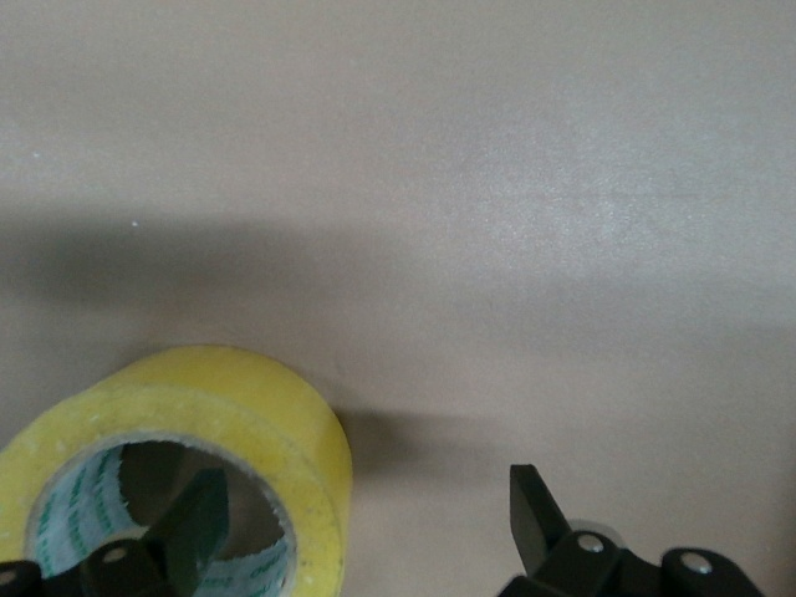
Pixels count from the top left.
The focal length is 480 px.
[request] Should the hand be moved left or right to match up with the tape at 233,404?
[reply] left
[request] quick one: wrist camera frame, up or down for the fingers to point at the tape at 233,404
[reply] up
